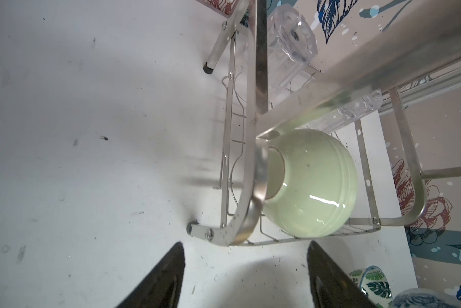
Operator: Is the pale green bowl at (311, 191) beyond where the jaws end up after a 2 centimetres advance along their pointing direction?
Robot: Yes.
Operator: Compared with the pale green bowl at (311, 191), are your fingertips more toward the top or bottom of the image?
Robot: Bottom.
